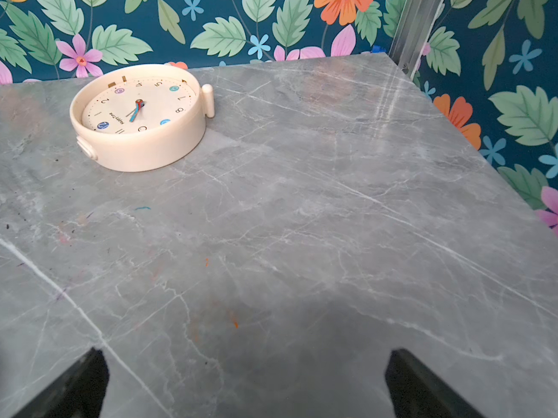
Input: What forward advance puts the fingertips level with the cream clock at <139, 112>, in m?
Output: 0.22
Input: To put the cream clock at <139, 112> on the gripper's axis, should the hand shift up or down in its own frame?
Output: up
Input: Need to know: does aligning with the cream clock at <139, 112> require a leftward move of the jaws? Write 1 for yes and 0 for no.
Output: 1
